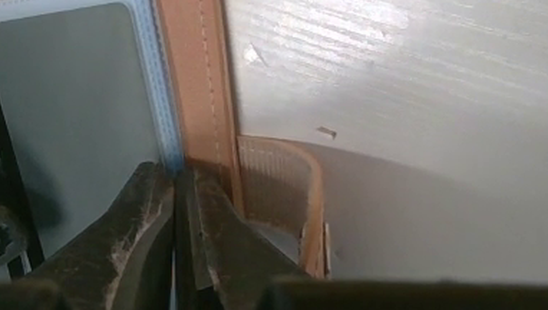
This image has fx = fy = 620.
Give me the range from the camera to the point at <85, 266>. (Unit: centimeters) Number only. 8.2
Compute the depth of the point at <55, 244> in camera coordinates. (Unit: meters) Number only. 0.176
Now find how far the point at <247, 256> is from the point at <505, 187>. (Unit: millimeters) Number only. 54
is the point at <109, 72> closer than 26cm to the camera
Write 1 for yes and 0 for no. 1
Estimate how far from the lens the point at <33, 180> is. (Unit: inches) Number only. 6.7
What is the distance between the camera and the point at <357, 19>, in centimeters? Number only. 12.1
